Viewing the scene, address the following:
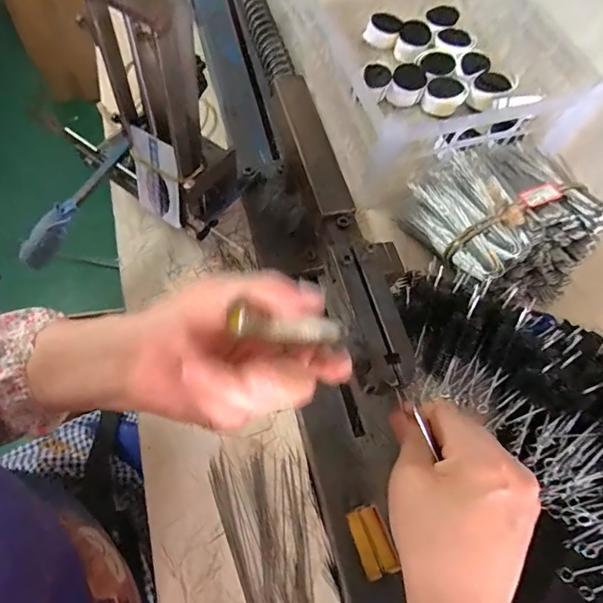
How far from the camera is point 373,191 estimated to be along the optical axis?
1.846 feet

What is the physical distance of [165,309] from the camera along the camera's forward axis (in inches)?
9.13

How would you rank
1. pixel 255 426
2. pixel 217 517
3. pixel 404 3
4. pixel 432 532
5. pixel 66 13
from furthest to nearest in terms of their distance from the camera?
pixel 66 13 > pixel 404 3 > pixel 255 426 > pixel 217 517 > pixel 432 532

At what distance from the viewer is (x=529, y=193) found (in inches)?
18.99

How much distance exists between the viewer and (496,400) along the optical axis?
446 millimetres

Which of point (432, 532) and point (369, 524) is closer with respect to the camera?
point (432, 532)

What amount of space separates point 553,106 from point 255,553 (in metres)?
0.591

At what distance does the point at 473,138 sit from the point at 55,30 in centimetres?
134.2

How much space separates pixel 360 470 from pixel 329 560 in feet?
0.295

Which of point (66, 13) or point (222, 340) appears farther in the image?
point (66, 13)

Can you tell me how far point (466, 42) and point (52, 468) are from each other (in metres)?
0.769

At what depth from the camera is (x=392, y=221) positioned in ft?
1.805

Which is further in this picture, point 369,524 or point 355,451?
point 355,451

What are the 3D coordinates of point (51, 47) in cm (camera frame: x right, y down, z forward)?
(-77.2, -76.8, 128.8)

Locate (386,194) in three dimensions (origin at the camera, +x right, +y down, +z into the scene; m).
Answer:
(0.103, -0.133, 0.573)

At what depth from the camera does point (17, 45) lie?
128.9 centimetres

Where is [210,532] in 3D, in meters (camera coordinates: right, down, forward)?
(-0.087, 0.220, 0.377)

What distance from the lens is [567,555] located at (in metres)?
0.399

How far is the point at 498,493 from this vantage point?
21.4 centimetres

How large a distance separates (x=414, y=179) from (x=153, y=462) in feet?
1.480

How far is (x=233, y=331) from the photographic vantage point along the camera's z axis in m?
0.220

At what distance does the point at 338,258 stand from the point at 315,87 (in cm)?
41.2

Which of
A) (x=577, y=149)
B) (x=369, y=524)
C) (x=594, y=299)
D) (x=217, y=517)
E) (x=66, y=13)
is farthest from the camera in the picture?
(x=66, y=13)
